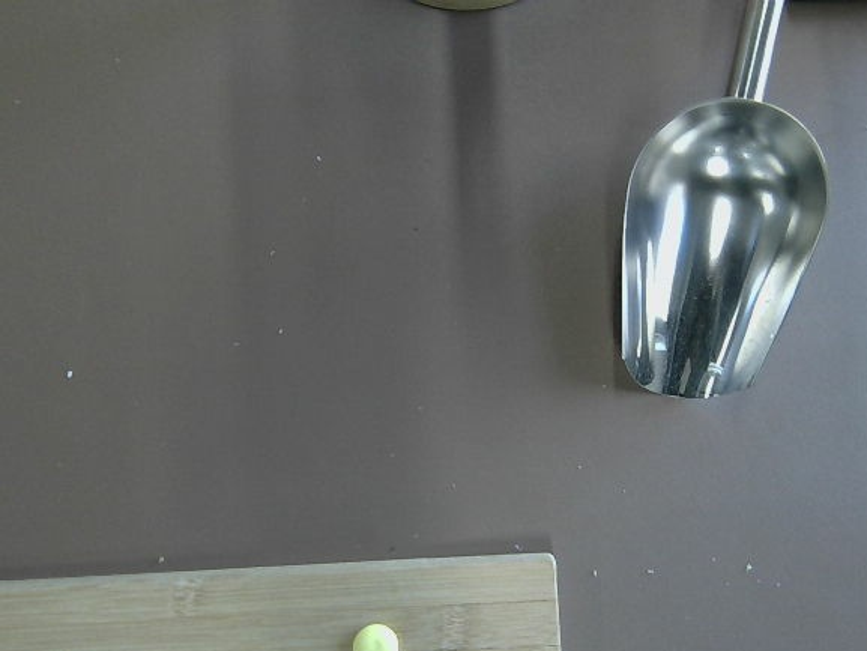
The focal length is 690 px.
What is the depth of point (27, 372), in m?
0.371
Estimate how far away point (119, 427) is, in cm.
37.0
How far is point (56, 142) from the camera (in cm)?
37.9
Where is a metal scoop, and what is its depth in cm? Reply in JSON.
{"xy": [729, 187], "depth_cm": 35.0}
